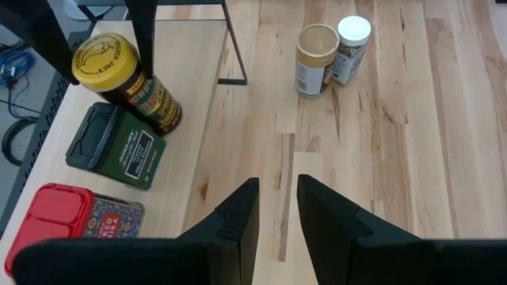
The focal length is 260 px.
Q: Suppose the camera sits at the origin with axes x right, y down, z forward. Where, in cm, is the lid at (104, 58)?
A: [-11.4, -6.5, 19.3]
